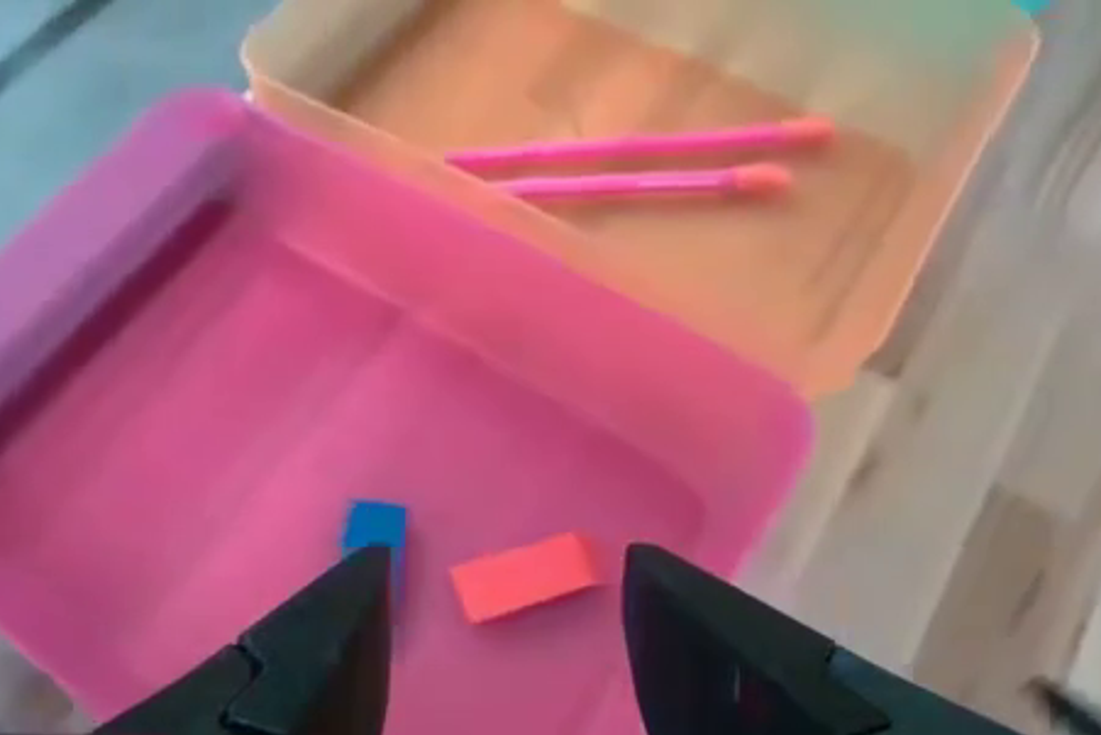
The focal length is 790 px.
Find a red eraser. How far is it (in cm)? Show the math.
Pixel: (518, 577)
Opposite edges: (461, 597), (595, 552)
Span in the image = √((595 − 461)² + (597 − 552)²) = 141 px
Real span ≈ 4.9 cm
Depth = focal length × real span / span in the image = 790 × 4.9 / 141 = 27.5 cm
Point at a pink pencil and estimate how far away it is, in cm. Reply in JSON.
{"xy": [794, 133], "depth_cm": 35.5}
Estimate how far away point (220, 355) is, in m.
0.320
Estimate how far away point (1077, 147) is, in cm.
35.8
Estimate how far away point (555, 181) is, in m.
0.345
